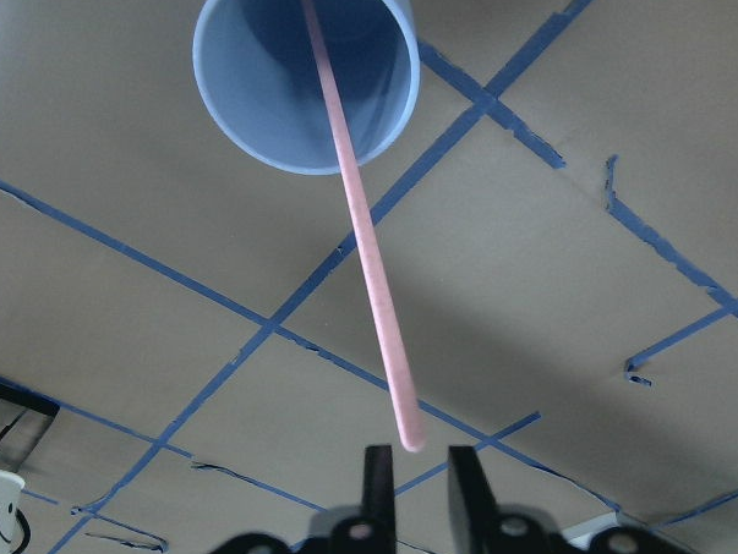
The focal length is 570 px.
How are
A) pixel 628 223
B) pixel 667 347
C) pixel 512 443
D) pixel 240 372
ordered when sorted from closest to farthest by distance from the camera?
1. pixel 628 223
2. pixel 667 347
3. pixel 240 372
4. pixel 512 443

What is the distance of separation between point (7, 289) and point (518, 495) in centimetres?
51.4

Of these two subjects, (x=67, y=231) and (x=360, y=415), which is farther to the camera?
(x=360, y=415)

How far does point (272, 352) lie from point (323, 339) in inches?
1.93

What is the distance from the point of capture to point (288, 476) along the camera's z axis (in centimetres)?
61.2

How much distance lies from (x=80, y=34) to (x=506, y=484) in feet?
1.744

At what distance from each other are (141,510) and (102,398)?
0.243m

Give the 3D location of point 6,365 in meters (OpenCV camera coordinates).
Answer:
(-0.326, 0.079, 0.515)

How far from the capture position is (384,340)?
16.9 cm

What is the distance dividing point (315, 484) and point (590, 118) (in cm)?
47.7

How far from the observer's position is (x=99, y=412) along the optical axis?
0.557 meters

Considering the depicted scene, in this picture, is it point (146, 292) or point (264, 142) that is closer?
point (264, 142)

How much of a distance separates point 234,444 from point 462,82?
0.430 meters

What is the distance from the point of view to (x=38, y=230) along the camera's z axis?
400mm

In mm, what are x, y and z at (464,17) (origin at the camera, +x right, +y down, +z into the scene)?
(47, -127, 278)

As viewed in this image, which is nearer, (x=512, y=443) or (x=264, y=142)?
(x=264, y=142)

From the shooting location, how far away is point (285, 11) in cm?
27.0

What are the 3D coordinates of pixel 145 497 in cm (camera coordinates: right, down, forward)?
(-26.5, 26.1, 67.7)

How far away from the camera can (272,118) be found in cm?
23.4

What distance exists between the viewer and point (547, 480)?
1.870ft

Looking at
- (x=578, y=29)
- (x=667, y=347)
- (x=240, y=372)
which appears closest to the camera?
(x=578, y=29)

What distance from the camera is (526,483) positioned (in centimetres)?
57.7

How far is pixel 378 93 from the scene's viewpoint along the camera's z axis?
0.788 ft
